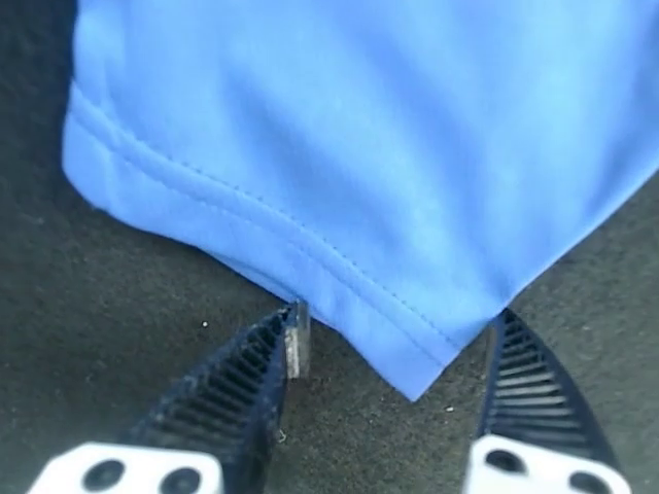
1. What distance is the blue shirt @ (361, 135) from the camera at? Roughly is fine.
approx. 11 cm
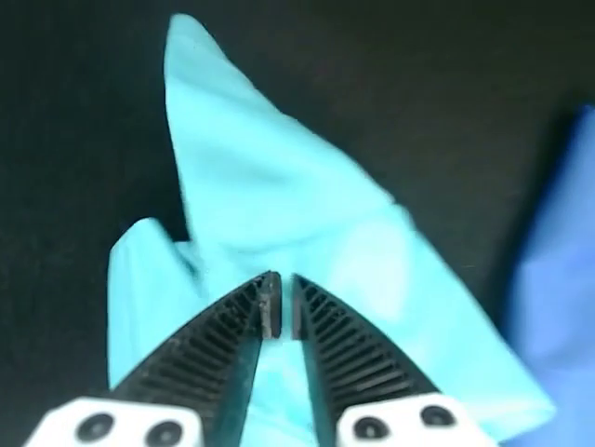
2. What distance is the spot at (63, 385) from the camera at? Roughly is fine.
approx. 21 cm
